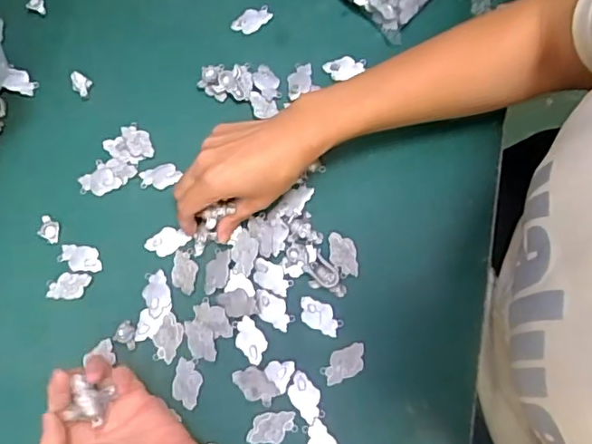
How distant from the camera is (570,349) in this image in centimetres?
26.8

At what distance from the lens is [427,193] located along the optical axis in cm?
47.5

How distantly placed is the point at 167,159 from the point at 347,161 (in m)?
0.161

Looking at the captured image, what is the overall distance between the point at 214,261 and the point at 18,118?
0.240 metres

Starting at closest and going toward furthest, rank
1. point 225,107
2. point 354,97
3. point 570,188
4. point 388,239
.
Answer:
point 570,188
point 354,97
point 388,239
point 225,107

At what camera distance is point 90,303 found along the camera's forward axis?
0.468 metres

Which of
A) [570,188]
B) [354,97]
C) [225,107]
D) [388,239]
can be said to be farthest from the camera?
[225,107]

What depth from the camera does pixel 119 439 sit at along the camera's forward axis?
0.385m

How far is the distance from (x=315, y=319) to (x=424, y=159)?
166 millimetres

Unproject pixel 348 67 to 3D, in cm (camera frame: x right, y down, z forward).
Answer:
(4.8, -14.1, 51.4)

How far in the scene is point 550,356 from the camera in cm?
27.6

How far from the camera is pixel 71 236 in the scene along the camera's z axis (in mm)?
485

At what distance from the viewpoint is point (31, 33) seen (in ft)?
1.813

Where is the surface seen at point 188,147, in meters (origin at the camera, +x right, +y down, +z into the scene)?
(-0.097, -0.067, 0.507)

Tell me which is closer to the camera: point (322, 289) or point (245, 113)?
point (322, 289)

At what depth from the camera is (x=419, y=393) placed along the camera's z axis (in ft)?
1.399

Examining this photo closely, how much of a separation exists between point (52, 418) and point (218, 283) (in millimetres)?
157

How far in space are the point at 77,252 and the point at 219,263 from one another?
0.124 metres

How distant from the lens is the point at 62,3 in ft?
1.849

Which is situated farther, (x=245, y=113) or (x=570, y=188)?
(x=245, y=113)

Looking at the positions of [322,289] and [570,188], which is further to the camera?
[322,289]

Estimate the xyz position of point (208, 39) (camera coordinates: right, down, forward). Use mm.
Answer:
(-84, -175, 540)

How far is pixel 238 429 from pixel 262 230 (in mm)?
158
